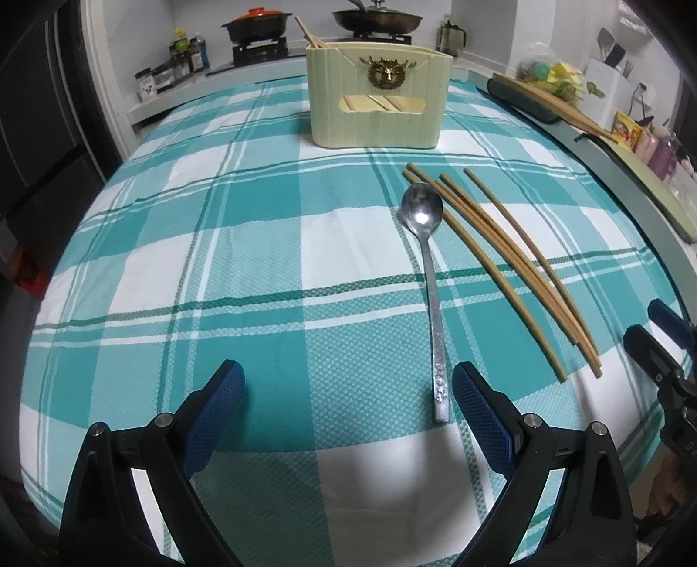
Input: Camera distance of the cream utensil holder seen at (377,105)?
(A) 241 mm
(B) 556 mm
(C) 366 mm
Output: A
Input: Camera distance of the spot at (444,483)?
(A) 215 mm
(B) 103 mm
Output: B
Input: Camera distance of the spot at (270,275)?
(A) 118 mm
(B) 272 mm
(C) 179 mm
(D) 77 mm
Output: C
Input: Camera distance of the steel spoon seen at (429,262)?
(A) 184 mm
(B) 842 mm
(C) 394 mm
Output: A
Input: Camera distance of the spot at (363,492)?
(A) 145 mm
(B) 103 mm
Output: B
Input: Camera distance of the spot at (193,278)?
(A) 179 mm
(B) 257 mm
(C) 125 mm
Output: A
